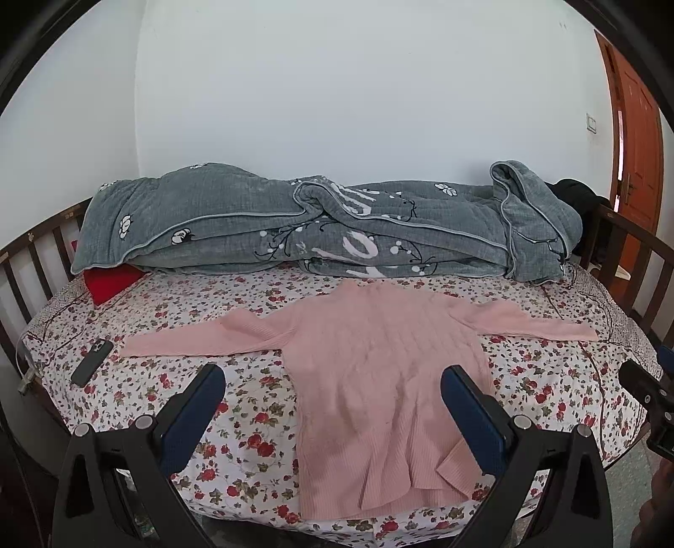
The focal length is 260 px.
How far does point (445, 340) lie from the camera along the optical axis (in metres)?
0.457

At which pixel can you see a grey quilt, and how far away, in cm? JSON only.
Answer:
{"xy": [320, 228], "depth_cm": 67.8}

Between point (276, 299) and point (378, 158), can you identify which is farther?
point (378, 158)

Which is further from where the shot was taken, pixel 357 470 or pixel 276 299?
pixel 276 299

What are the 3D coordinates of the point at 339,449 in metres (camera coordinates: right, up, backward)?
(0.009, -0.204, -0.295)

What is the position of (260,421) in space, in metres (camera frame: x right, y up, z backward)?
(-0.105, -0.184, -0.330)

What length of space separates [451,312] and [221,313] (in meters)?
0.527

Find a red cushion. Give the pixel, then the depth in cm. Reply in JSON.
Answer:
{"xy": [110, 283], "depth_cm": 64.2}

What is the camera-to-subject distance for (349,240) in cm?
67.1

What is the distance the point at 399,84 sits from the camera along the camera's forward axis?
70.5 centimetres

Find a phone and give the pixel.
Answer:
(91, 363)

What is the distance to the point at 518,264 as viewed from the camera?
0.621 metres

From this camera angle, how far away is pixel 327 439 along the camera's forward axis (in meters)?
0.307

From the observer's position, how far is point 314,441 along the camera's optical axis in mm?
306

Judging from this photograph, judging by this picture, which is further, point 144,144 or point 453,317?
point 144,144

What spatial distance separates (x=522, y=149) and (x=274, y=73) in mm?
1058

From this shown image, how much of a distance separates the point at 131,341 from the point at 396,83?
1.156m

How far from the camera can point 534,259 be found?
1.918 feet

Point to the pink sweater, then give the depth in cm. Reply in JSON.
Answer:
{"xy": [379, 371], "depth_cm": 40.4}

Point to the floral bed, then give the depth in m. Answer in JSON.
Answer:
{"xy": [253, 422], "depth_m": 0.329}

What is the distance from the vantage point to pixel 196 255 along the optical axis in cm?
67.7

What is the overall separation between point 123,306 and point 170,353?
0.356 metres
